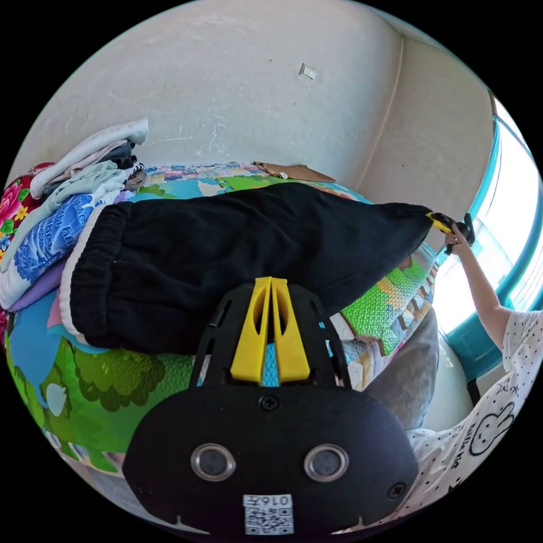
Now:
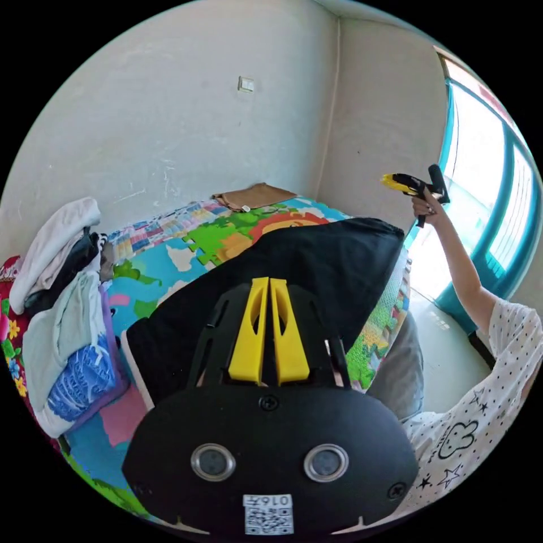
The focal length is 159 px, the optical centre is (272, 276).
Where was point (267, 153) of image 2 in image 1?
[315, 139]
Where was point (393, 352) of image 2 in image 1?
[410, 344]
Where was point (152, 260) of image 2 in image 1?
[181, 186]
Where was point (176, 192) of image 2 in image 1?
[221, 148]
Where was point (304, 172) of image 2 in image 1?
[346, 170]
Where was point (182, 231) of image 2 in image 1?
[217, 176]
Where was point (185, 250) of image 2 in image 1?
[215, 186]
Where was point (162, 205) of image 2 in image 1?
[204, 156]
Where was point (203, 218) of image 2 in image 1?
[240, 173]
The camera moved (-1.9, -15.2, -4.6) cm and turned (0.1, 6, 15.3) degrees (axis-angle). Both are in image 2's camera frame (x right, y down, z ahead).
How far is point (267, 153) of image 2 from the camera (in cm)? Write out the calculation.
Match in image 1: (315, 139)
Lens distortion: too large to triangulate
Depth ~ 95.7 cm
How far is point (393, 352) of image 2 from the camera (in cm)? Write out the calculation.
Match in image 1: (410, 344)
Lens distortion: too large to triangulate
Depth ~ 36.6 cm
